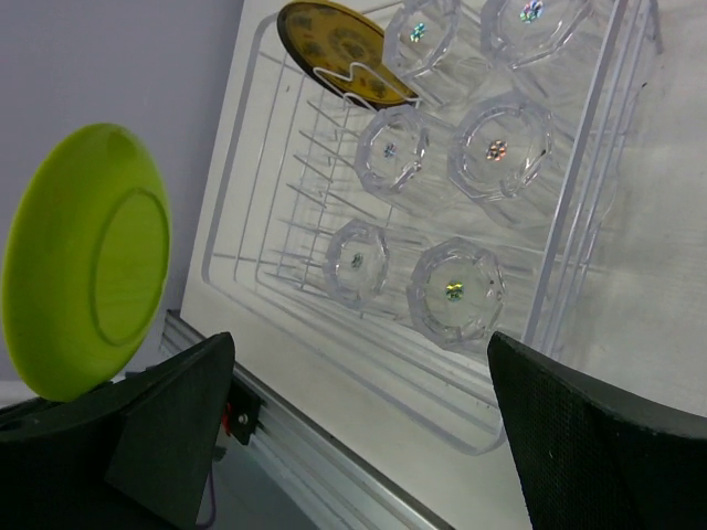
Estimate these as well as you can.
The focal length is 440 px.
> Camera distance of pixel (19, 177)?
approximately 66.5 cm
> depth of pixel (614, 330)
approximately 28.9 cm
> how far apart pixel (206, 309) and pixel (545, 421)
approximately 72.7 cm
> distance camera pixel (182, 251)
approximately 85.8 cm
> For this image, determine the depth of pixel (431, 54).
approximately 29.4 cm
> Do you think pixel (545, 421) or pixel (453, 395) is closer to the camera?
pixel (545, 421)
